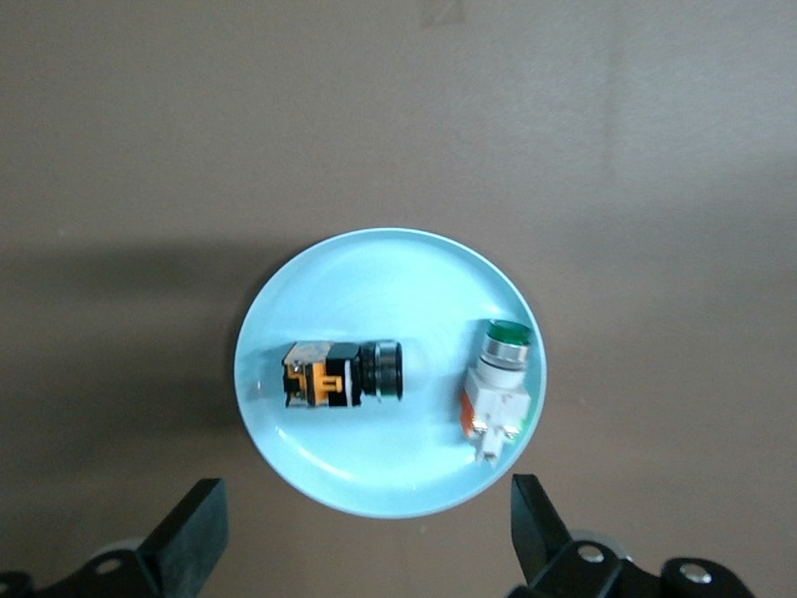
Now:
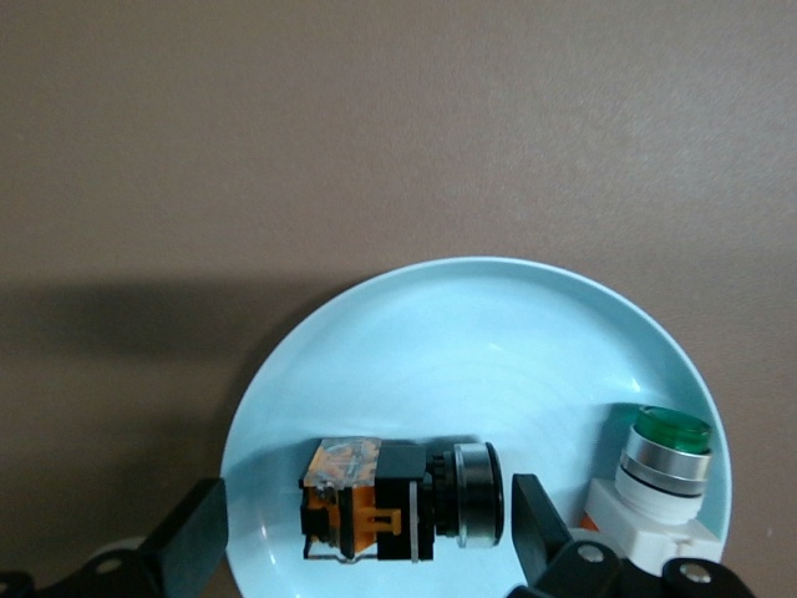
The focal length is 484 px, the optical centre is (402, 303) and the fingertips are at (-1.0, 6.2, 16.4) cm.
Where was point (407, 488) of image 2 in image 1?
[344, 364]
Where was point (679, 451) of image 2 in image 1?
[509, 344]
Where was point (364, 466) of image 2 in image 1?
[321, 354]
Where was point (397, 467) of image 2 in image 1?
[340, 354]
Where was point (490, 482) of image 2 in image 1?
[393, 363]
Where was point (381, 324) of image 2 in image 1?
[332, 269]
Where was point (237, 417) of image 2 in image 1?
[243, 327]
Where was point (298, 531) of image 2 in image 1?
[282, 391]
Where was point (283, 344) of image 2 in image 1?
[269, 283]
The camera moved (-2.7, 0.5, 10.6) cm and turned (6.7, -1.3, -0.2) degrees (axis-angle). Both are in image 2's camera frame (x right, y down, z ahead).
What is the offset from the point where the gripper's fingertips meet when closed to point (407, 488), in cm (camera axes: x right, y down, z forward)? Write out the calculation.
Same point in image 1: (344, 364)
Lens distortion: small
Corrected for the turn = (344, 364) rotated by (-6.7, 1.3, 0.2) degrees = (354, 422)
Disparity in y = 422 − 488 = -66 px
Pixels from centre = 422 − 303 = 119 px
Depth = (focal length × move down − pixels from centre × move ahead) / disparity = (484 × 0.5 − 119 × 10.6) / (-66) = (242 − 1261.4) / (-66) = -1019.4 / (-66) = 15.4 cm
Right of the camera = (x − centre x) × depth / focal length = (407 − 402) × 15.4 / 484 = 0.2 cm
Down from the camera = (y − centre y) × depth / focal length = (488 − 303) × 15.4 / 484 = 5.9 cm
Offset = (right, down, depth) − fingertips = (0.2, 5.9, 15.4) − (-1.0, 6.2, 16.4) = (1.2, -0.3, -1.0) cm
Between the fingers? yes
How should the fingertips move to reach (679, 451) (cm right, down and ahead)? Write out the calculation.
Same point in image 1: (509, 344)
Lens distortion: small
Corrected for the turn = (509, 344) rotated by (-6.7, 1.3, 0.2) degrees = (522, 403)
Disparity in x = 522 − 679 = -157 px
Pixels from centre = 522 − 402 = 120 px
Depth = (focal length × move right − pixels from centre × move ahead) / disparity = (484 × (-2.7) − 120 × 10.6) / (-157) = (-1306.8 − 1272) / (-157) = -2578.8 / (-157) = 16.4 cm
Right of the camera = (x − centre x) × depth / focal length = (679 − 402) × 16.4 / 484 = 9.4 cm
Down from the camera = (y − centre y) × depth / focal length = (451 − 303) × 16.4 / 484 = 5.0 cm
Offset = (right, down, depth) − fingertips = (9.4, 5.0, 16.4) − (-1.0, 6.2, 16.4) = (10.4, -1.2, 0.0) cm
Between the fingers? no
